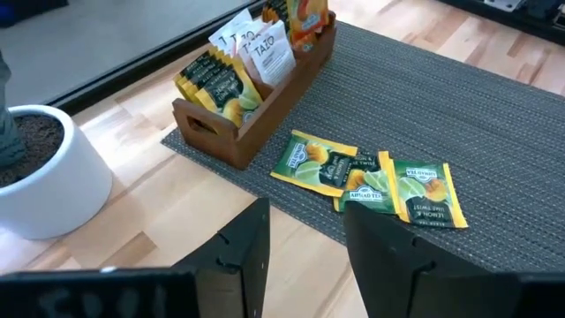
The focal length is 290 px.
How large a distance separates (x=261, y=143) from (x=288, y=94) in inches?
2.60

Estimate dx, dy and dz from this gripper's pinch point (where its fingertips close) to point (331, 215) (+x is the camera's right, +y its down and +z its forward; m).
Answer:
(0.035, 0.033, 0.169)

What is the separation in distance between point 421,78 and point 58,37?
2337 mm

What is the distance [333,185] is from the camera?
290mm

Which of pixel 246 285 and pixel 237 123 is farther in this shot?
pixel 237 123

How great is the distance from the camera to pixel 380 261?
0.076m

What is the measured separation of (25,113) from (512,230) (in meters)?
0.459

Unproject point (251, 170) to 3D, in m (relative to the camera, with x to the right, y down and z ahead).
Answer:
(-0.036, 0.010, 0.304)

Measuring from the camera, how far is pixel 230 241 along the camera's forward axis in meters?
0.071

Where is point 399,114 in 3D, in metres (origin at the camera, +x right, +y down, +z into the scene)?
(0.145, -0.060, 0.362)

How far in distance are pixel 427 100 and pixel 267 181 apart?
9.71 inches

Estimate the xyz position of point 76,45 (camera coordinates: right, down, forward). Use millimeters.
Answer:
(-1341, -747, 1817)

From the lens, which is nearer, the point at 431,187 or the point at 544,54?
the point at 431,187

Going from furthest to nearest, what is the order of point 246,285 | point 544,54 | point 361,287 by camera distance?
1. point 544,54
2. point 361,287
3. point 246,285

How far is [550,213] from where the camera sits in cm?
28.8

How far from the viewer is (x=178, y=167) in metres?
0.303

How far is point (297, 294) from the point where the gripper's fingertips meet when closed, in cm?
15.5

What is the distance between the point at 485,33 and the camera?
487 millimetres

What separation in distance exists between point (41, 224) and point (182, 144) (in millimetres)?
141

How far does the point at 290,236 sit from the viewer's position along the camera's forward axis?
10.39 inches

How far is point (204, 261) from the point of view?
6.1cm

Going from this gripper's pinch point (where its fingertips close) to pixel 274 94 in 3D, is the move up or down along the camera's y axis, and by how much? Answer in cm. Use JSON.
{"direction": "up", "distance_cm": 9.1}

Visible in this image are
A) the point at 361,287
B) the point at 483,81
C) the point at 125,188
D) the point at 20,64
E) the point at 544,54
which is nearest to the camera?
the point at 361,287

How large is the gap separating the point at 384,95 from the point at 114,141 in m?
0.337

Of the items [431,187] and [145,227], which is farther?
[431,187]

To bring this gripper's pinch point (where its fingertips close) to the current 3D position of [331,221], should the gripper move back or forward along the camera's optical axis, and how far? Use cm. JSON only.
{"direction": "forward", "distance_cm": 16.5}

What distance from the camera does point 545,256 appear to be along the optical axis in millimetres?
261
